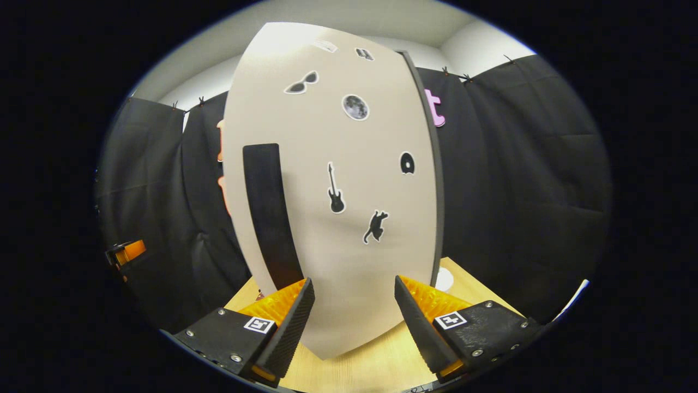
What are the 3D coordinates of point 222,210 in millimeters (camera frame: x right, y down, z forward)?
(-807, 74, 881)

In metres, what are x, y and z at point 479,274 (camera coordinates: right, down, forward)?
(1.028, 0.670, 0.984)

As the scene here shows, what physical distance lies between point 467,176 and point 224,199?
1.547 metres

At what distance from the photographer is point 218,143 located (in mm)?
824

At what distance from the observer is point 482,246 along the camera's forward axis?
981 millimetres

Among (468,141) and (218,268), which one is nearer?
(218,268)

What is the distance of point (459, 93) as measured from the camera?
2.816 ft

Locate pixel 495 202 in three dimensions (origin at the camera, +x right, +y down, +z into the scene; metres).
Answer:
(0.991, 0.017, 0.890)

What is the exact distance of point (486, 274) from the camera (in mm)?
918

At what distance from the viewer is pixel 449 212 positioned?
964mm

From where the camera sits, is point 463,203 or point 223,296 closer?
point 223,296

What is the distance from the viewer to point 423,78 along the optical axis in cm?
85.1

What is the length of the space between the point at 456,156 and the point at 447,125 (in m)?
0.241

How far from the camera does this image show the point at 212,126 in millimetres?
790

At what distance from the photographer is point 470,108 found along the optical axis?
87.0cm

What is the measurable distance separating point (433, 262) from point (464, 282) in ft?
1.492

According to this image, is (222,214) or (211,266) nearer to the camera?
(211,266)

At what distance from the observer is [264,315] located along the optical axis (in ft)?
0.264

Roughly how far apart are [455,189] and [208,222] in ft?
5.124

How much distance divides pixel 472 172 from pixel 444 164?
0.232 m

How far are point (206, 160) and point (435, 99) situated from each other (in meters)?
1.575
